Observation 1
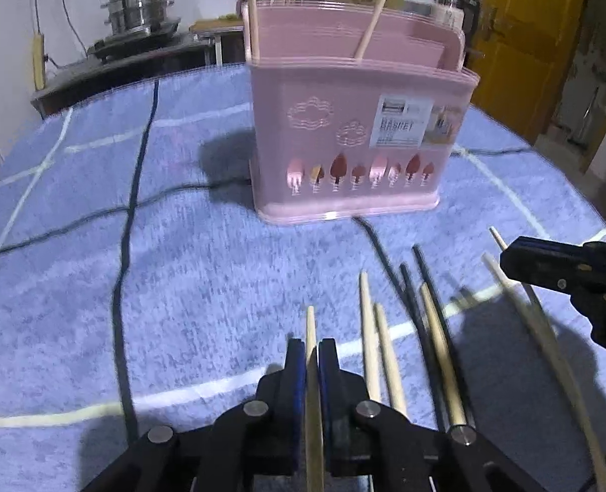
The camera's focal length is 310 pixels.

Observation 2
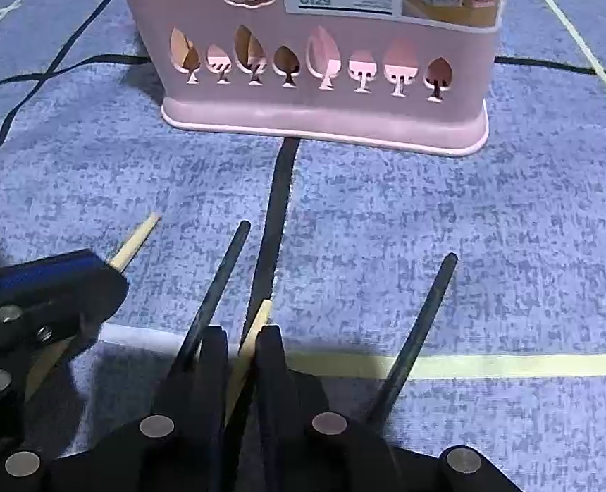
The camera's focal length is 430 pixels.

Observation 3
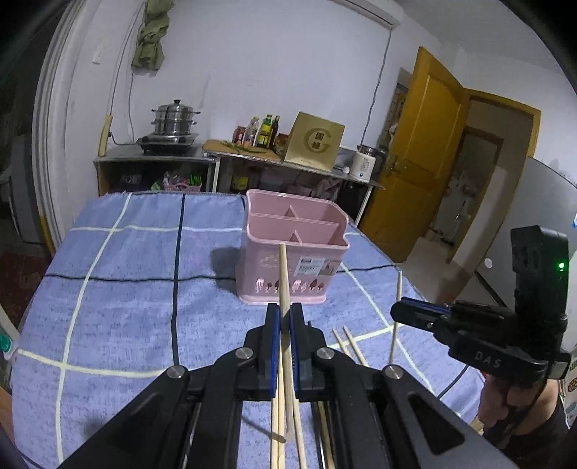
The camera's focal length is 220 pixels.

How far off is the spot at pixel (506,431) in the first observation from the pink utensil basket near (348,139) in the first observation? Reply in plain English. As the crow flies, the pink utensil basket near (348,139) in the first observation to the spot at pixel (506,431) in the first observation is 192 millimetres.
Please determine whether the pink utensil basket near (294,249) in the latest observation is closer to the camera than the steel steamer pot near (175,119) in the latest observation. yes
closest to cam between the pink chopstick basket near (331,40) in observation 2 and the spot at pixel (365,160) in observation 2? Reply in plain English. In the depth comparison of the pink chopstick basket near (331,40) in observation 2 and the spot at pixel (365,160) in observation 2, the closer one is the pink chopstick basket near (331,40) in observation 2.
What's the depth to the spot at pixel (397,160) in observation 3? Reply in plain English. From where the picture was taken, the spot at pixel (397,160) in observation 3 is about 1393 millimetres away.
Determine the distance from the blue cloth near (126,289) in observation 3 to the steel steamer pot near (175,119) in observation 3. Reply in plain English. Measured point to point, the blue cloth near (126,289) in observation 3 and the steel steamer pot near (175,119) in observation 3 are 1158 millimetres apart.
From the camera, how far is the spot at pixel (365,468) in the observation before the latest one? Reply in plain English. The spot at pixel (365,468) in the observation before the latest one appears at a camera distance of 70 millimetres.
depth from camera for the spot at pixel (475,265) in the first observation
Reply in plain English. The spot at pixel (475,265) in the first observation lies at roughly 190 millimetres from the camera.
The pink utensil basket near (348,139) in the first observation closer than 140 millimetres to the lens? no
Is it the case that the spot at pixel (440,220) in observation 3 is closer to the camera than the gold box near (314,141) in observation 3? no
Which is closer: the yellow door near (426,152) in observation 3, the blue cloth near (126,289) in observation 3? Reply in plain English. Out of the yellow door near (426,152) in observation 3 and the blue cloth near (126,289) in observation 3, closest to the camera is the blue cloth.
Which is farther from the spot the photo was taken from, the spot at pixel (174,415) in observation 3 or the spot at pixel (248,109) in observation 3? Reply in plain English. Of the spot at pixel (174,415) in observation 3 and the spot at pixel (248,109) in observation 3, the one with the larger depth is the spot at pixel (248,109) in observation 3.
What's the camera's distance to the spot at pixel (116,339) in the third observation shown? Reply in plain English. In camera coordinates, the spot at pixel (116,339) in the third observation shown has a depth of 202 millimetres.
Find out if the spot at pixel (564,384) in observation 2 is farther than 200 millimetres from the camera no
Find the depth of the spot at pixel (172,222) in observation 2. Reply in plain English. The camera sees the spot at pixel (172,222) in observation 2 at a depth of 154 millimetres.
